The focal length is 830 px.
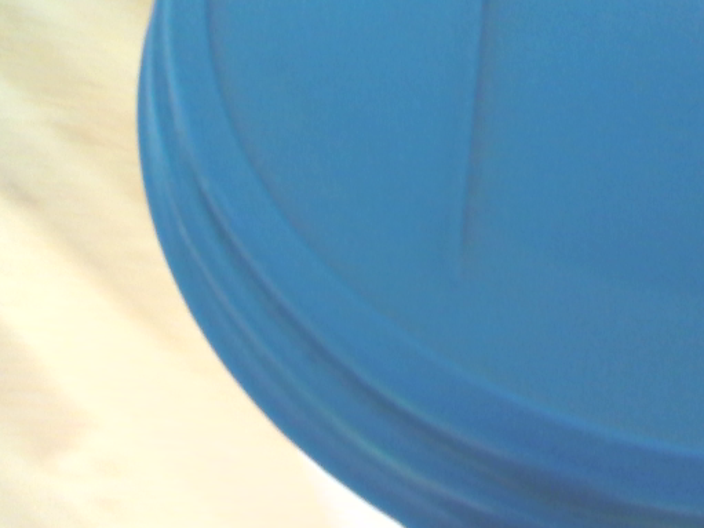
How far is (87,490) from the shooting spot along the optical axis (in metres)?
0.52

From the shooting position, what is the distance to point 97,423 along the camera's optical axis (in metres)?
0.53

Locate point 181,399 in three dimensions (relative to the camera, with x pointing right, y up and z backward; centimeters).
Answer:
(-10.8, -8.5, -53.5)

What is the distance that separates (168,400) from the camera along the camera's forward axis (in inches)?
21.03

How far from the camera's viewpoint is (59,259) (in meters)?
0.56

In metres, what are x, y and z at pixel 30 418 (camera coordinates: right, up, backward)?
(-0.198, -0.095, -0.525)

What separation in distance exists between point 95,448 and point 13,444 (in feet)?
0.16

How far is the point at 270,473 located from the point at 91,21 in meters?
0.35

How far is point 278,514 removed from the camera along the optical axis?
51.9 centimetres

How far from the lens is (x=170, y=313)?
0.55m

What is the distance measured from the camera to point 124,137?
0.59m

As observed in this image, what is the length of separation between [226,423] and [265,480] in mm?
42

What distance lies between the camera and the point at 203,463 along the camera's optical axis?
523 millimetres

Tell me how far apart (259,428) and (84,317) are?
135 millimetres

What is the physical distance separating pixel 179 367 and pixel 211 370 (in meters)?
0.02

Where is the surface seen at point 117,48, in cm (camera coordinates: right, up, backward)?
(-17.2, 15.8, -61.2)

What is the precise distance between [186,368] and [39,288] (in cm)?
11.2

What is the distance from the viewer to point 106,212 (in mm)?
575
